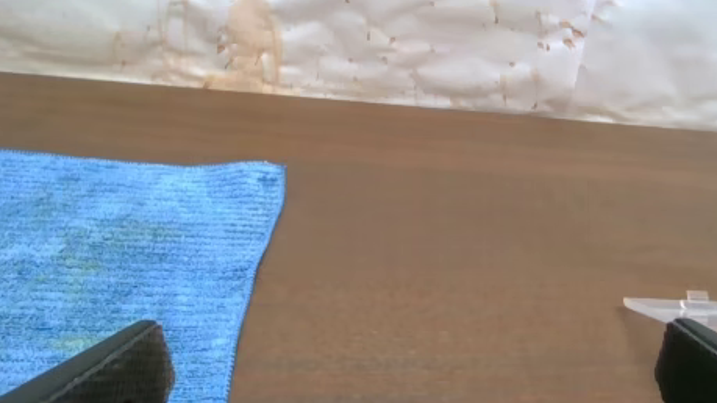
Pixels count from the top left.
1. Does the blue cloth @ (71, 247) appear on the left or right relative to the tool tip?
Left.
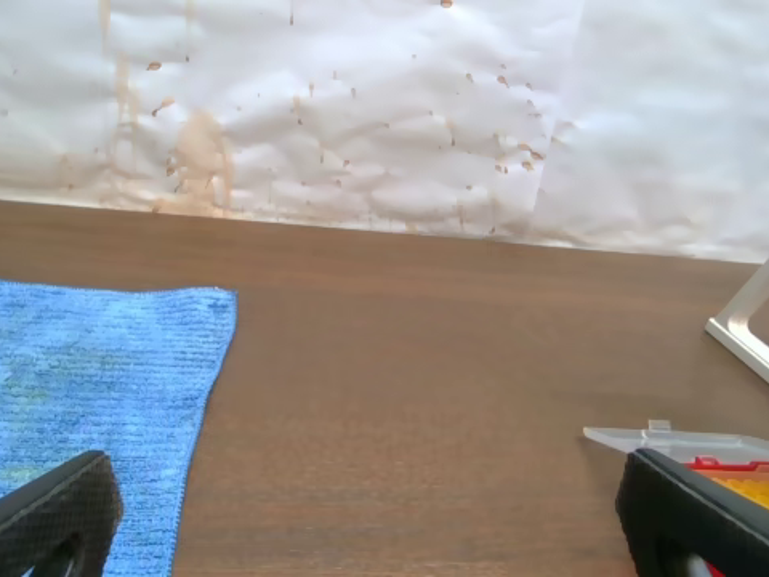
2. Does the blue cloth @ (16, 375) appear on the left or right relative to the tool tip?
Left.
